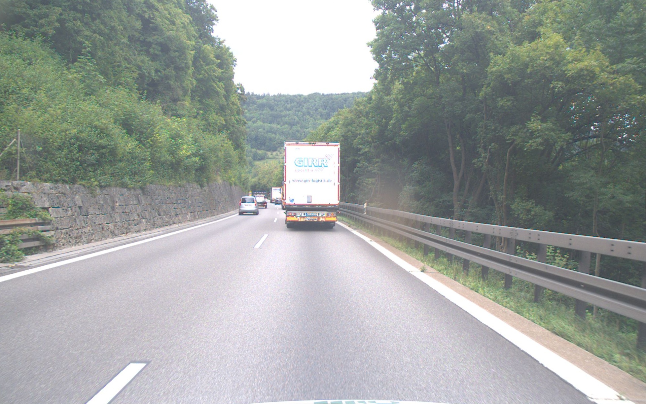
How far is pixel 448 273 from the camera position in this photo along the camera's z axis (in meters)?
12.2

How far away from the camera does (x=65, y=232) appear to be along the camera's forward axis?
1502cm

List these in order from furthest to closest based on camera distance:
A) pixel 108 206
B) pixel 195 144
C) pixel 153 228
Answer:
pixel 195 144 → pixel 153 228 → pixel 108 206

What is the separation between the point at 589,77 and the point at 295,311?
11.2 meters

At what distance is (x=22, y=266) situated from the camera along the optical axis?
1152 centimetres

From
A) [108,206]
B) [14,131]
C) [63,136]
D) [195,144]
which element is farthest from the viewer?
[195,144]

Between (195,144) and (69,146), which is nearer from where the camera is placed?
(69,146)

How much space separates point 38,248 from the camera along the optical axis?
1346cm

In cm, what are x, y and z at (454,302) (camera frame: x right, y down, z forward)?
(194, 152, 835)

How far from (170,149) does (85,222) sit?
46.4 ft

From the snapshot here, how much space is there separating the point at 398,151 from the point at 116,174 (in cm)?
2895

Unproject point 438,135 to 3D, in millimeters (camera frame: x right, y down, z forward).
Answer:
(7941, -4330, 39150)

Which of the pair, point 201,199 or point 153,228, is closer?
point 153,228

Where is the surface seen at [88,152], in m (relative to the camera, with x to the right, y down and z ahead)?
(-7.90, -1.46, 17.89)

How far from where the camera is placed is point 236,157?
5935 centimetres

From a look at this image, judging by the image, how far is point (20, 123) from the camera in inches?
578

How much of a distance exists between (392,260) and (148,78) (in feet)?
139

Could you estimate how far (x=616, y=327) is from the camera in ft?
24.7

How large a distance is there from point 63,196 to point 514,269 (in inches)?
492

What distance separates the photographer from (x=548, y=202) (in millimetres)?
21928

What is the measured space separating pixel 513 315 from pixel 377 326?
2.18m

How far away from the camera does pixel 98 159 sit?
735 inches

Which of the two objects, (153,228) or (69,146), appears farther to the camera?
(153,228)
